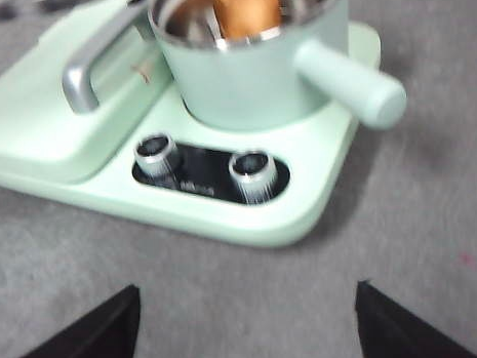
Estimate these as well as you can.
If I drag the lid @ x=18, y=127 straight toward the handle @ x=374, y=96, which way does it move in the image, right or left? right
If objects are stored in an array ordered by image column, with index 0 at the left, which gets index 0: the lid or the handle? the lid
